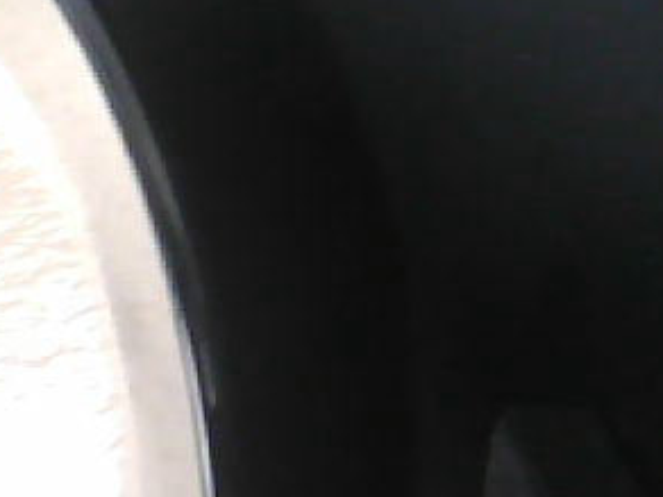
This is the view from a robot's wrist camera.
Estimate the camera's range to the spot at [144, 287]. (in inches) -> 5.3 in
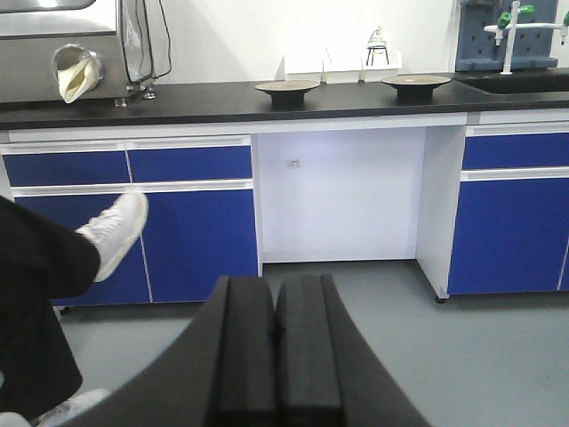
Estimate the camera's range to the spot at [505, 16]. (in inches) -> 62.5 in
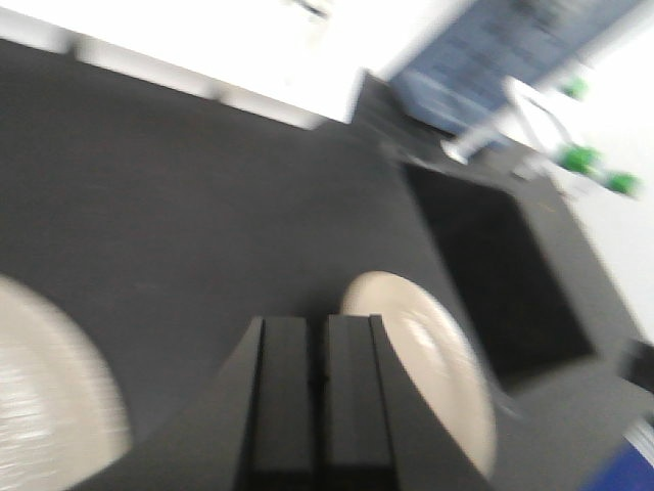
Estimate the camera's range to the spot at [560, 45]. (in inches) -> 36.5 in
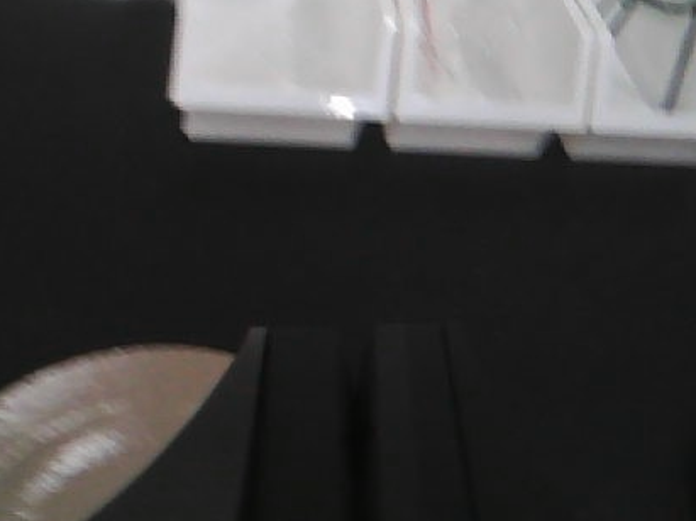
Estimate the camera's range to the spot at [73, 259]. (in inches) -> 21.2 in
